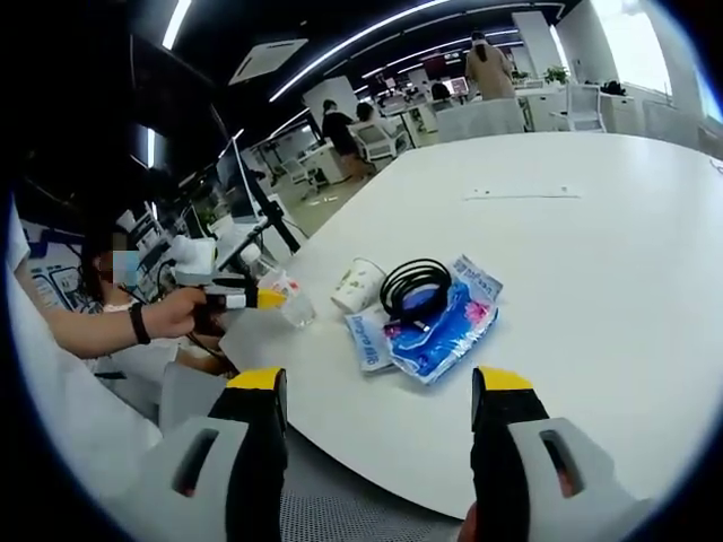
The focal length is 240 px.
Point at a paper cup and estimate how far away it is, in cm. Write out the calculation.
Location: (359, 285)
Edges: (344, 312), (375, 264)
Size in the image = sqrt((375 - 344)^2 + (312 - 264)^2) = 57 px
Physical size: about 9.0 cm
Depth = focal length * physical size / size in the image = 240 * 9.0 / 57 = 37.9 cm
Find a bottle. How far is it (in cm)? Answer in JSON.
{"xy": [297, 309], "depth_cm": 38.7}
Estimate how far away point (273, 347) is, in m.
0.407
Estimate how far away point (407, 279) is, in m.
0.375
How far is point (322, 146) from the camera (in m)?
4.105
